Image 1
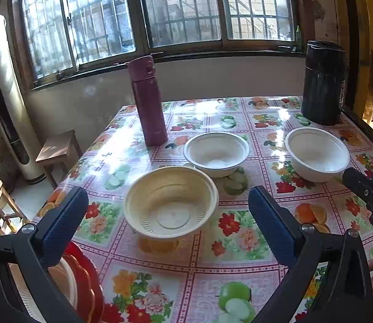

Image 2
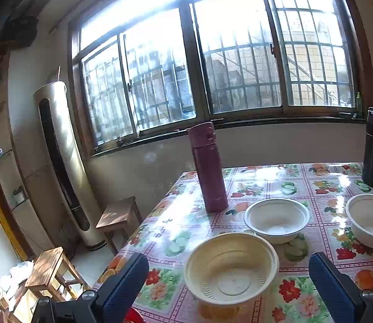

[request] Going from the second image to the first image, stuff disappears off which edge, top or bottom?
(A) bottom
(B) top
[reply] (B) top
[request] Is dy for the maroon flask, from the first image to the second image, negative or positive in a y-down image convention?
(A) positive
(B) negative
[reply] (A) positive
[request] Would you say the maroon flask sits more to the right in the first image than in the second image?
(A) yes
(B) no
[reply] (B) no
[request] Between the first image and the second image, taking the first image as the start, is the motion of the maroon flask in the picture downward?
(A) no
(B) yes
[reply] (B) yes
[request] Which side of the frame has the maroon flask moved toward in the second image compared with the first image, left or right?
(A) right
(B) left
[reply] (A) right
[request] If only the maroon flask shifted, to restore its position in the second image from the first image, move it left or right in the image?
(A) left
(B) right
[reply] (B) right
